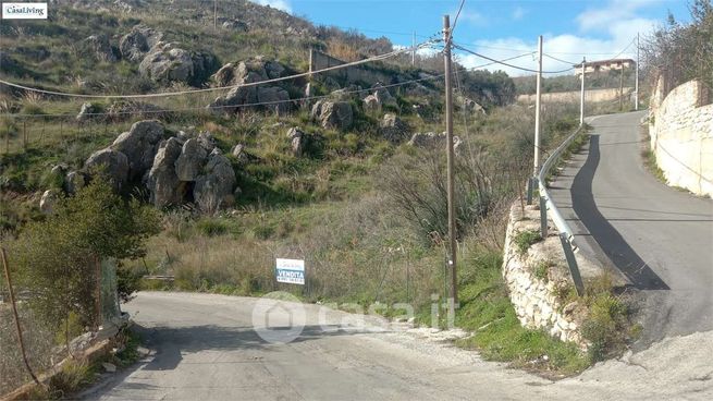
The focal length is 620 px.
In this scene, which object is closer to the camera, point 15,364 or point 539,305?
point 15,364

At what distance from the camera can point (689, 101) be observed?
67.5 feet

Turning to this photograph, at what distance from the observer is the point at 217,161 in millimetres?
34719

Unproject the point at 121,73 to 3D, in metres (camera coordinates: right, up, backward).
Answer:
(-16.70, 9.01, -44.34)

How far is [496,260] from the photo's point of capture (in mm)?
15523

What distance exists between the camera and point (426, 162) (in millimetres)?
22516

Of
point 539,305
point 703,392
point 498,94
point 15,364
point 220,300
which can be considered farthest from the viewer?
point 498,94

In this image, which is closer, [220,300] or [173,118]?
[220,300]

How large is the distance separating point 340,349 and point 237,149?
26189mm

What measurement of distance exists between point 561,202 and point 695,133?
5092mm

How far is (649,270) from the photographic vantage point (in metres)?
10.8

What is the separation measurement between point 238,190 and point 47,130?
11.9m

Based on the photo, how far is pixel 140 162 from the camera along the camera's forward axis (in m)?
34.8

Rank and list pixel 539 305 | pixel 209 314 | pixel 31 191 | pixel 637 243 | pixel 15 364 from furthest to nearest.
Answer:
pixel 31 191 > pixel 209 314 > pixel 637 243 > pixel 539 305 > pixel 15 364

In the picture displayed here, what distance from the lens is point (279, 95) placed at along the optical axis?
43.9 metres

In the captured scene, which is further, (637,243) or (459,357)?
(637,243)

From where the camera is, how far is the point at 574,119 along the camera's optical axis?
49.4m

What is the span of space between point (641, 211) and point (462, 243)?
4.96 metres

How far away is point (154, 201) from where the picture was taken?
33.6 m

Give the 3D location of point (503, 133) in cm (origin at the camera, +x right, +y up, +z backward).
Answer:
(891, 406, -3784)

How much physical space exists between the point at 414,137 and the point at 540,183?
26775 millimetres

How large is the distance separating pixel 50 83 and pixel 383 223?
94.6 ft

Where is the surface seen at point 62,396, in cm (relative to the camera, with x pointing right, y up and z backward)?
(-409, -272, -870)
